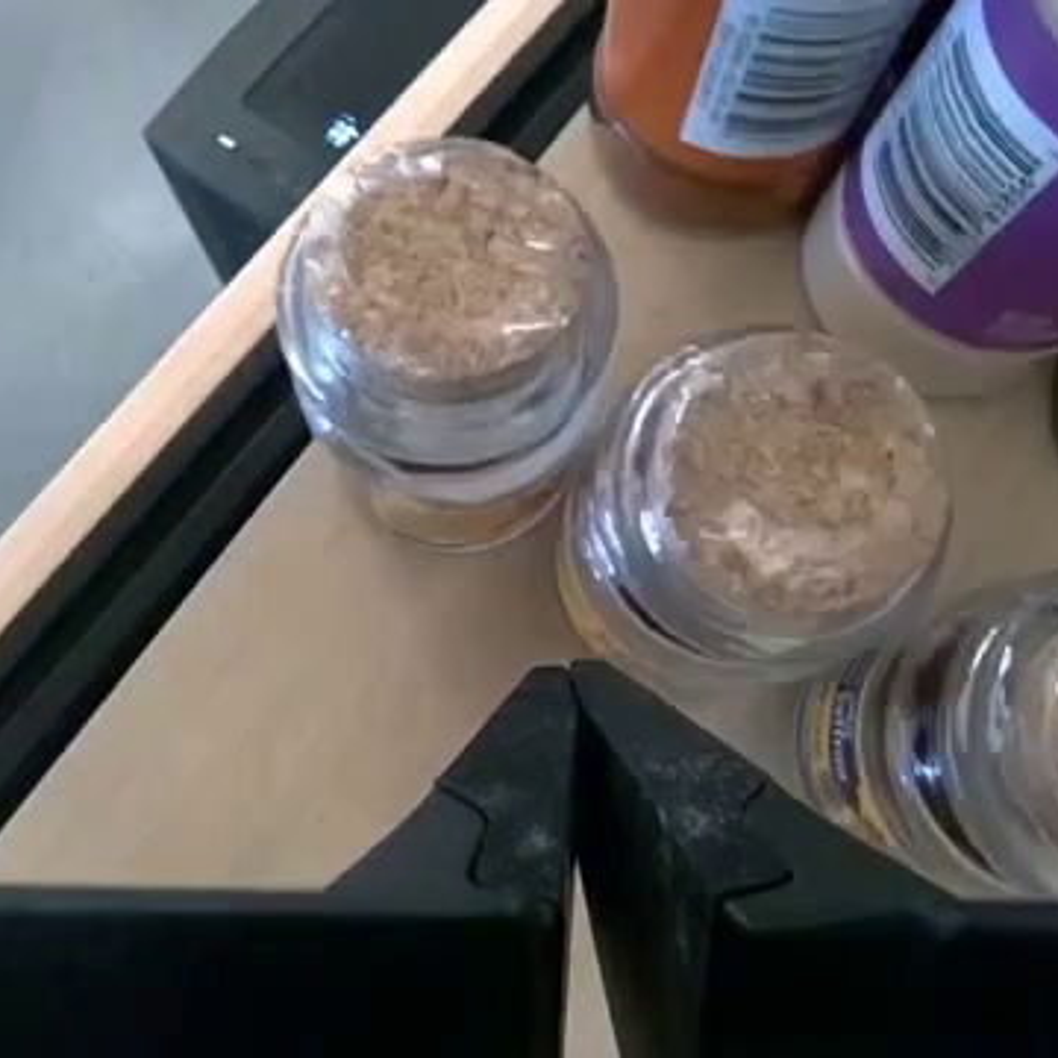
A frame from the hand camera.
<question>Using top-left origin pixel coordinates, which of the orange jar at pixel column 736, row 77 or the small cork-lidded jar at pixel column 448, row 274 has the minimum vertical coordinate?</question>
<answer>the orange jar</answer>
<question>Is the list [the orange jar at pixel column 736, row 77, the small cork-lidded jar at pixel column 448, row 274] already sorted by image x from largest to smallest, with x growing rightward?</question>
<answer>yes</answer>
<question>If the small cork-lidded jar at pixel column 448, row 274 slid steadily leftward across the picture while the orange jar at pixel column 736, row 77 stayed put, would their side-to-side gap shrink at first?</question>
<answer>no</answer>
